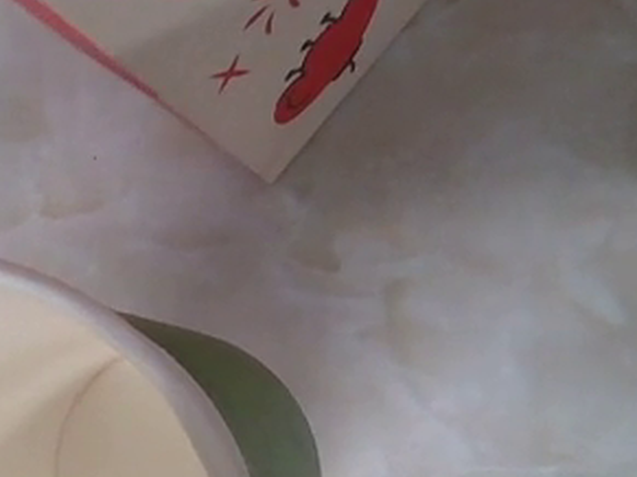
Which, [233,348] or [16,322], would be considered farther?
[233,348]

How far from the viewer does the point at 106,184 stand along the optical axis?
23.9 cm

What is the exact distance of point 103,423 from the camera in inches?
6.56

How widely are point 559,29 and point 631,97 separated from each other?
0.024 metres

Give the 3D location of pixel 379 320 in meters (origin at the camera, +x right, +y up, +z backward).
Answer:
(0.015, -0.021, -0.220)

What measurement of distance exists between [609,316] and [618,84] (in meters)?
0.057

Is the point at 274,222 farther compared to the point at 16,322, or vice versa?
the point at 274,222

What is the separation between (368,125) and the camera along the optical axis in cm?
22.7

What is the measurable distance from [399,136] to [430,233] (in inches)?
1.03

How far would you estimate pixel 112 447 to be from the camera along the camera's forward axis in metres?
0.166

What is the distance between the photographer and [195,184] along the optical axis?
0.767 ft

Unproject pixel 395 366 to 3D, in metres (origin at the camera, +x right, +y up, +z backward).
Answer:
(0.019, -0.032, -0.218)

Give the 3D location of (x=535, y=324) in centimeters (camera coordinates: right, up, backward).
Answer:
(5.2, -2.1, -21.3)

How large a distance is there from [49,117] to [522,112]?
0.427 feet

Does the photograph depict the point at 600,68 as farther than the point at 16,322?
Yes

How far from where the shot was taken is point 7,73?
24.8cm

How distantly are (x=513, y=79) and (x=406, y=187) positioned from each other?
38 millimetres

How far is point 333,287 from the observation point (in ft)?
0.733

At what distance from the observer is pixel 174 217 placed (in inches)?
9.20

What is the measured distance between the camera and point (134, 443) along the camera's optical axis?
0.543 feet

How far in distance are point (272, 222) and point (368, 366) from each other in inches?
1.79
